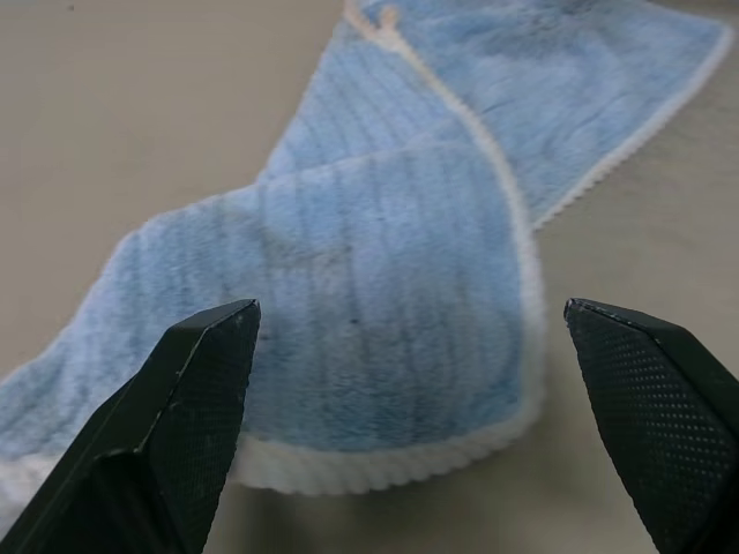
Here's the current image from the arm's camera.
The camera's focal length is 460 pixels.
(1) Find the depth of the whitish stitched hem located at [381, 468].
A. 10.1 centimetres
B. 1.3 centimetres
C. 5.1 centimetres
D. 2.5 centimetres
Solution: A.
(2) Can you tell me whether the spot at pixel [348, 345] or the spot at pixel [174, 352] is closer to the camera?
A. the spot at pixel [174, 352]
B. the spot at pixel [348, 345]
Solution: A.
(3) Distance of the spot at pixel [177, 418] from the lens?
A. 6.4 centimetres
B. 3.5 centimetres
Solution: A.
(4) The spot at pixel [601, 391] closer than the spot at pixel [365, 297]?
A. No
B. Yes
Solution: B.
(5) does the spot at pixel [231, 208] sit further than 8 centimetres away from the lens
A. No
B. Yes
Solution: B.
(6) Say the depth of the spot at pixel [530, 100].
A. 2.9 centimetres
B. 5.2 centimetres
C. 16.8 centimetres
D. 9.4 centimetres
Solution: C.
